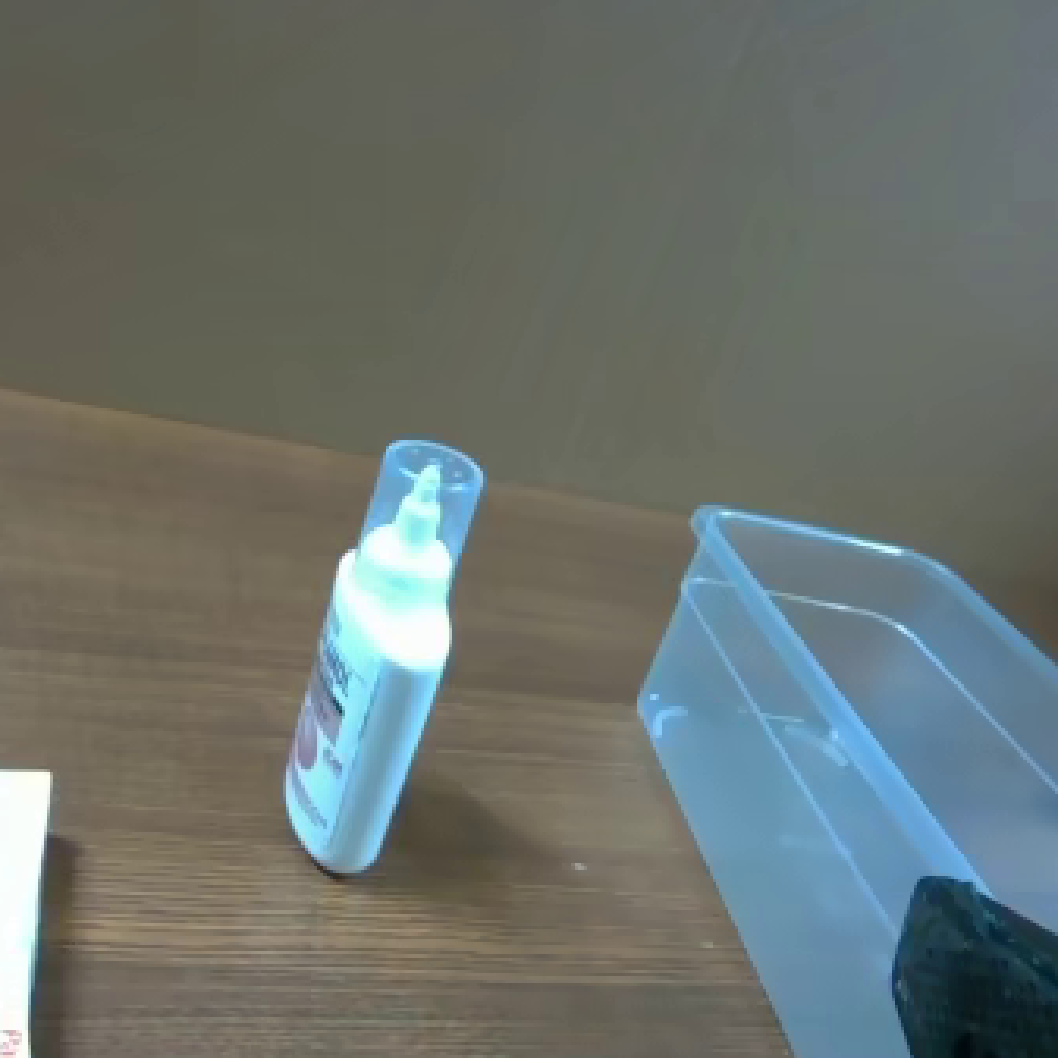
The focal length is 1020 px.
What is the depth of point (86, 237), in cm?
53.2
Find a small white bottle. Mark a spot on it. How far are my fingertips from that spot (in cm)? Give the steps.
Where the fingertips would meet: pixel (405, 928), depth ≈ 9.5 cm
Small white bottle: pixel (387, 632), depth ≈ 28.8 cm
Ahead = object depth − fingertip depth = 28.8 − 9.5 = 19.3 cm
Right of the fingertips ≈ -0.7 cm
Down from the fingertips ≈ -1.5 cm
Distance = √(ahead² + right² + down²) = √(19.3² + (-0.7)² + (-1.5)²) = 19.4 cm
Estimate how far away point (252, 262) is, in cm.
55.2
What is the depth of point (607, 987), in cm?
32.3
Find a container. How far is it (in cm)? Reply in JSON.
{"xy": [883, 795], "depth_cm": 28.5}
